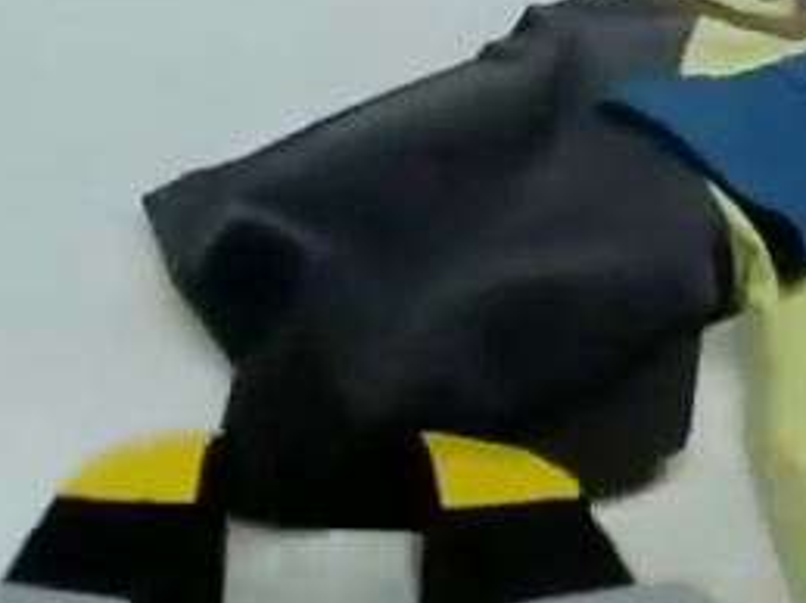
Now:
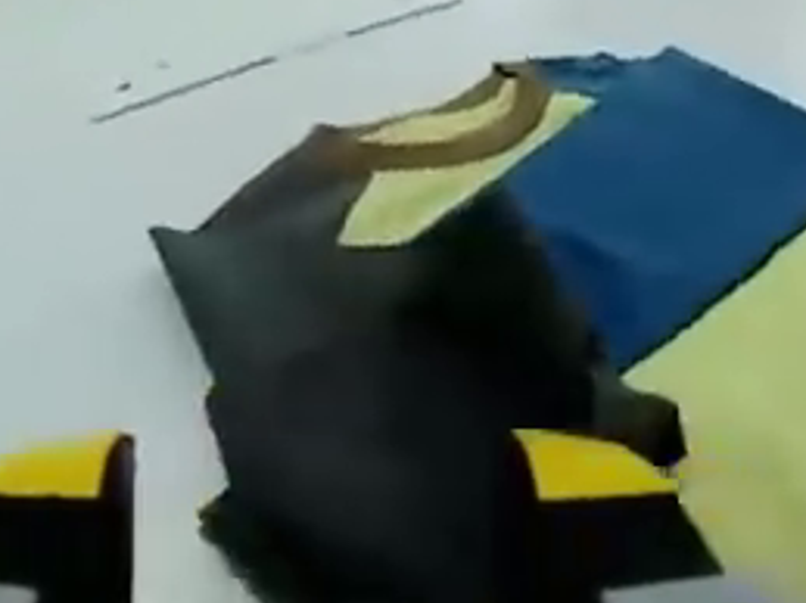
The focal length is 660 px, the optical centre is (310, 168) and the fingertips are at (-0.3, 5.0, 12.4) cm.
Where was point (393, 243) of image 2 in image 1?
[717, 76]
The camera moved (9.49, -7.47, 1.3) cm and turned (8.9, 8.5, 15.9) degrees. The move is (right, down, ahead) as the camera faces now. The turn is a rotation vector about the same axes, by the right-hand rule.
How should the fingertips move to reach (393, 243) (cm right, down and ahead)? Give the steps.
Same point in image 1: (717, 76)
Lens distortion: too large to triangulate
Depth: about 25.3 cm
Right of the camera = (x - centre x) * depth / focal length = (393 - 310) * 25.3 / 660 = 3.2 cm
Down from the camera = (y - centre y) * depth / focal length = (243 - 168) * 25.3 / 660 = 2.9 cm
Offset = (right, down, depth) - fingertips = (3.2, 2.9, 25.3) - (-0.3, 5.0, 12.4) = (3.5, -2.1, 12.9) cm
Is that point where the fingertips would close? no
